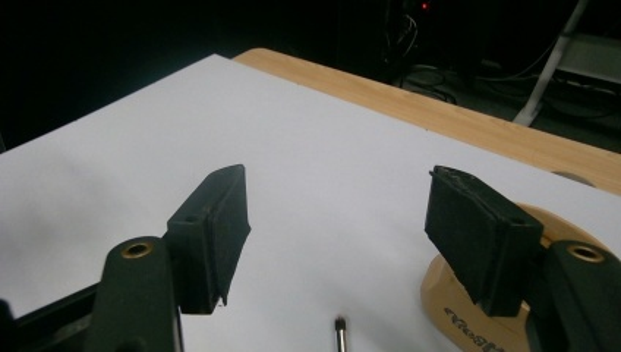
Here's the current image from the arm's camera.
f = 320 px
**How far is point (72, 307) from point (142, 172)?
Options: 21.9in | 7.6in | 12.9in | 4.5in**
12.9in

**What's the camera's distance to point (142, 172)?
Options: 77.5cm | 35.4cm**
35.4cm

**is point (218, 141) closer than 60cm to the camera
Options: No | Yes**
Yes

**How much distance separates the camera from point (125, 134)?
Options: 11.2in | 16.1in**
16.1in

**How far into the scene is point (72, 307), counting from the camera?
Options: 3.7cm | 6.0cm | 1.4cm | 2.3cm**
6.0cm

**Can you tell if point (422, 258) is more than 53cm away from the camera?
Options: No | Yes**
No

